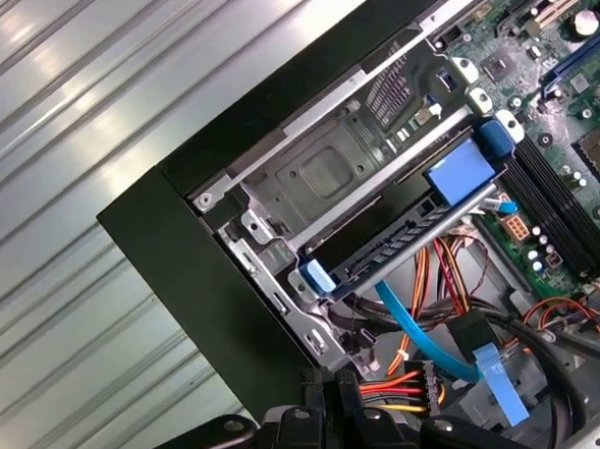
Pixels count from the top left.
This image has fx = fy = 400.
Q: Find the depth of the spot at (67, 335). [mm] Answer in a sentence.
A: The depth is 355 mm.
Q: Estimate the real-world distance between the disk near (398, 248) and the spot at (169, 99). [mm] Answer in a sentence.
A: It's about 255 mm.
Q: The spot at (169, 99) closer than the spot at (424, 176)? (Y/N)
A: N.
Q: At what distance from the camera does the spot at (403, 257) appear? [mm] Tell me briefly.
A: Somewhere near 199 mm.
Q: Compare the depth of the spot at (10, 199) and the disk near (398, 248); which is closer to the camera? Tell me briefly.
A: Should be the disk near (398, 248).
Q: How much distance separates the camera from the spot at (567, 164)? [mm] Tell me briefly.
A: Around 330 mm.
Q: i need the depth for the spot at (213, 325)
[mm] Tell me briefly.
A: 176 mm from the camera.
